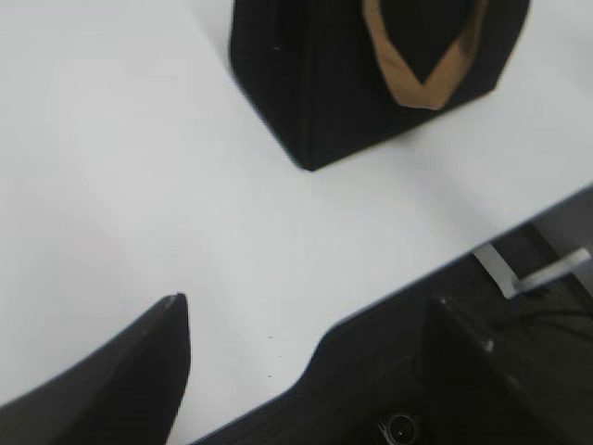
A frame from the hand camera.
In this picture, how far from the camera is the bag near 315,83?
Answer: around 35.7 cm
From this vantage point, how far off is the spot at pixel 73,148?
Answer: around 40.2 cm
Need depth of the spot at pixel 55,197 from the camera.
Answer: around 37.3 cm
